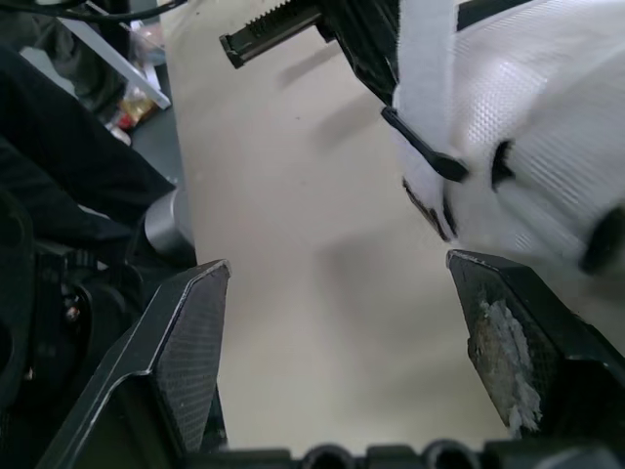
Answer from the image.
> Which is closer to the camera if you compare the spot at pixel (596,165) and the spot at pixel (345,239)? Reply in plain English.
Comparing how far the spot at pixel (596,165) and the spot at pixel (345,239) are from the camera, the nearer is the spot at pixel (596,165).
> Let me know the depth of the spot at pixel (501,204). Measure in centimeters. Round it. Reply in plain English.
Along the camera's viewing axis, the spot at pixel (501,204) is 8 cm out.
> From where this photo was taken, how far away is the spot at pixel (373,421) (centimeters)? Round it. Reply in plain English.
The range from the camera to the spot at pixel (373,421) is 13 cm.
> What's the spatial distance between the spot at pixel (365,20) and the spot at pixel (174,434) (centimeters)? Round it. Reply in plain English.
The segment joining the spot at pixel (365,20) and the spot at pixel (174,434) has a length of 13 cm.
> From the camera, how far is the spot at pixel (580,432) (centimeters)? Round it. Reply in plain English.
Along the camera's viewing axis, the spot at pixel (580,432) is 6 cm out.
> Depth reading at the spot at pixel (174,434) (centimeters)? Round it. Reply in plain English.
In camera coordinates, the spot at pixel (174,434) has a depth of 6 cm.
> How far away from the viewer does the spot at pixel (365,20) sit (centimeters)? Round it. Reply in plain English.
From the lens, the spot at pixel (365,20) is about 13 cm away.
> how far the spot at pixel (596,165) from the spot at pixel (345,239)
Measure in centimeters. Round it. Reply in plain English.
distance from the spot at pixel (596,165) to the spot at pixel (345,239) is roughly 11 cm
